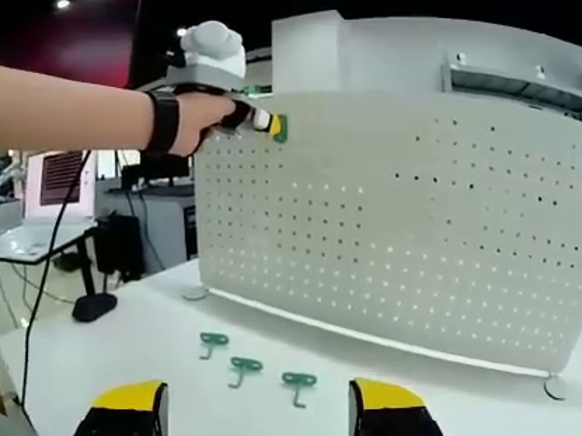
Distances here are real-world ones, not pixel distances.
How far does pixel column 35, row 282 sit from pixel column 413, row 324?
Answer: 3156 millimeters
Not the pixel distance, the real one: how far is pixel column 145, row 274 from pixel column 152, row 171?
Answer: 1015 millimeters
Estimate the true distance between pixel column 230, row 97 and pixel column 32, row 206.
Answer: 817 millimeters
pixel column 32, row 206 further from lens than pixel column 35, row 282
Answer yes or no.
Answer: no
Estimate the distance from the camera to pixel column 222, row 325.
Answer: 459 millimeters
depth of pixel column 145, row 274
Answer: 2444 millimeters
Checking: how far is pixel column 413, row 324 from my camera right now?
Answer: 395 millimeters
i need the depth for pixel column 230, row 97
Answer: 303 millimeters
